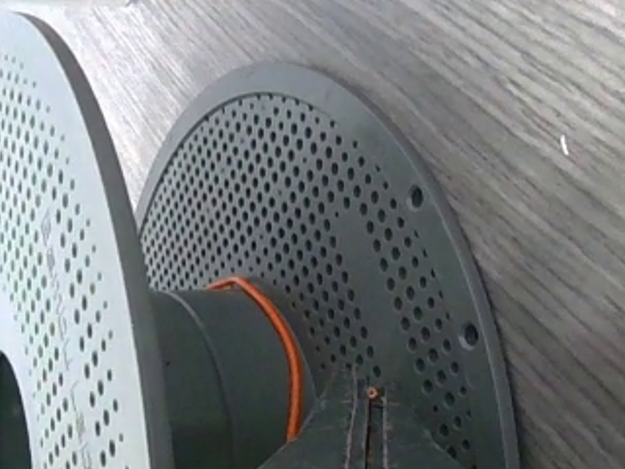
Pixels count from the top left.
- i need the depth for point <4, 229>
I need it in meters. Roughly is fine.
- 0.16 m
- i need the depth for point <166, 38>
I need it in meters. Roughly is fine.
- 0.27 m
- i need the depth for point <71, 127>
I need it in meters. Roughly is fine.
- 0.13 m
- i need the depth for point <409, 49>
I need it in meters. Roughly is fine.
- 0.15 m
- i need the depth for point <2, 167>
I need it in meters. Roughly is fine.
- 0.16 m
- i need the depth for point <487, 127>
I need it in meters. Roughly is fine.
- 0.14 m
